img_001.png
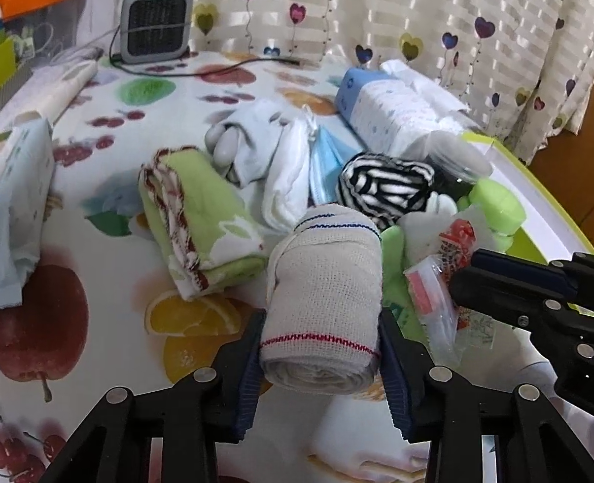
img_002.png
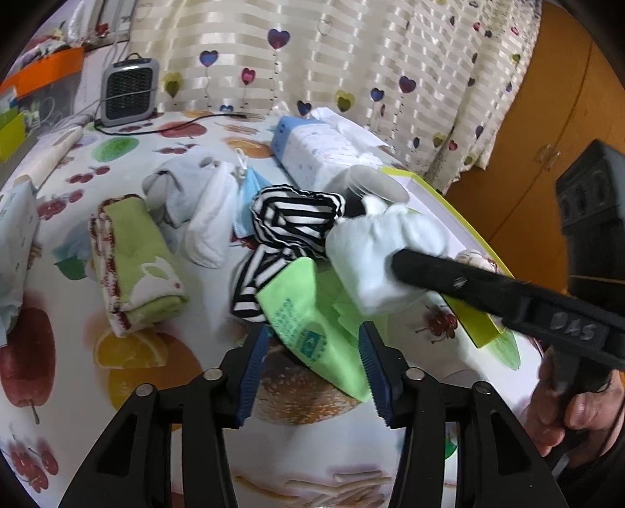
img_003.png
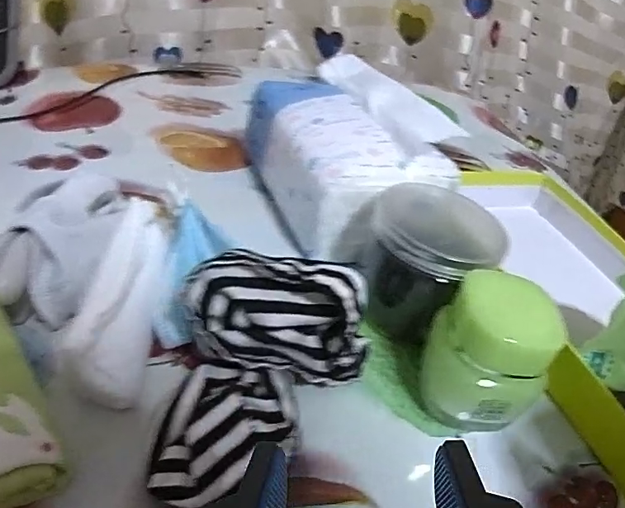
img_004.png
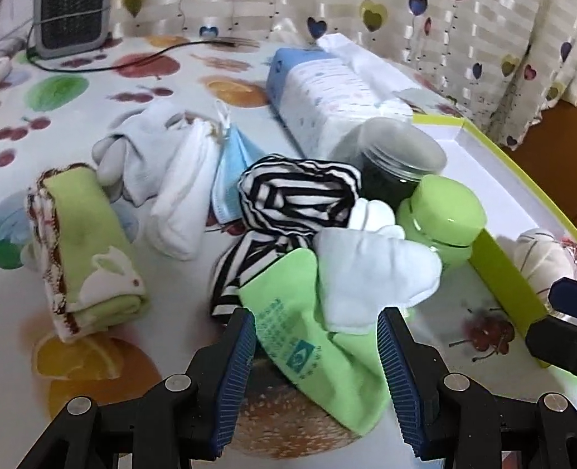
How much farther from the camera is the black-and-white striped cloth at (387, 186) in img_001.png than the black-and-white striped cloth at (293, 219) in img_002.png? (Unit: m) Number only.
0.029

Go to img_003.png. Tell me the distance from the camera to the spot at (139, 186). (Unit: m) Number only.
0.324

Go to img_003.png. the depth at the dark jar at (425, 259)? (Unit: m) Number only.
0.224

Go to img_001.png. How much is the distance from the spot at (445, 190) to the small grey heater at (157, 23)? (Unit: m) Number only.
0.470

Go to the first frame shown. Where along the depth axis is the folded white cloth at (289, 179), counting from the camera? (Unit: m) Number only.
0.191

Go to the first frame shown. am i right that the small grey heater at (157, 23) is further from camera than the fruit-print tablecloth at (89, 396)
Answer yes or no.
Yes.

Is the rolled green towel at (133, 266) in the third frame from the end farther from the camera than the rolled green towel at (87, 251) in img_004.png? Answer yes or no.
No.

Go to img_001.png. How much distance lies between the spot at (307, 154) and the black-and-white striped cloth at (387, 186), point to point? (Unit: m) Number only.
0.066

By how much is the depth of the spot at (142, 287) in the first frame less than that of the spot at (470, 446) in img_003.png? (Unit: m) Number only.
0.048

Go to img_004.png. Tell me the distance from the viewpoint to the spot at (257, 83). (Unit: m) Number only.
0.387

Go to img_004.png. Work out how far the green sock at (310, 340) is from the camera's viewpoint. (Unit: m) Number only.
0.175

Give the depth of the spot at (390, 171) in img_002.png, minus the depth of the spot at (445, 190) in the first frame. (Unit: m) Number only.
0.112

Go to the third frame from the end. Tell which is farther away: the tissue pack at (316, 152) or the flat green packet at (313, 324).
tissue pack

